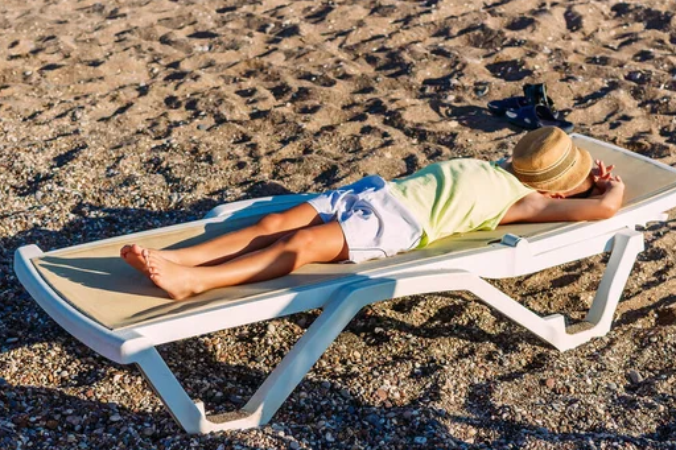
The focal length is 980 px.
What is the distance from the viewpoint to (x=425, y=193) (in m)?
4.49

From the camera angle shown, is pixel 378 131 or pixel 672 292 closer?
pixel 672 292

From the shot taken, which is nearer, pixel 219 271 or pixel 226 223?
pixel 219 271

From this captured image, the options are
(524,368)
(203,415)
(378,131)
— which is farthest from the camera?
(378,131)

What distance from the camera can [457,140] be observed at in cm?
631

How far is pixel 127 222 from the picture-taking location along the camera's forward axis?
555 cm

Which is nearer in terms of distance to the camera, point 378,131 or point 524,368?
point 524,368

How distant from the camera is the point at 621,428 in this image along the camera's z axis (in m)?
3.84

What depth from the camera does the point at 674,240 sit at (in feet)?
17.3

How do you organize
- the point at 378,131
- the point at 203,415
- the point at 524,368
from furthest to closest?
the point at 378,131 → the point at 524,368 → the point at 203,415

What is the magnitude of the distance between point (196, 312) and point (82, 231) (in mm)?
2005

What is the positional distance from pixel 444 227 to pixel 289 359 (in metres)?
1.08

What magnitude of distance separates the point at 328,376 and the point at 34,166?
9.30 ft

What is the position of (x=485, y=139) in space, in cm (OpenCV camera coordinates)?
(96, -56, 636)

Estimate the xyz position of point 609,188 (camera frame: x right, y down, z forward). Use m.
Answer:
(1.29, -0.18, 4.66)

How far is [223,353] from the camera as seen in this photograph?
14.4 feet

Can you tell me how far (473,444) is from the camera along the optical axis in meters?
3.70

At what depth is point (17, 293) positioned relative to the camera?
15.6 feet

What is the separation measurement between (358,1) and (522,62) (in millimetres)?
1915

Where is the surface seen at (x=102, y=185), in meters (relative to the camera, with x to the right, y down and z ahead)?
(-1.42, -0.24, 5.91)

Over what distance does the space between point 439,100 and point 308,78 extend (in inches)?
40.9

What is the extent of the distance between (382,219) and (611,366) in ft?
3.92

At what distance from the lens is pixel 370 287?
3.83 meters
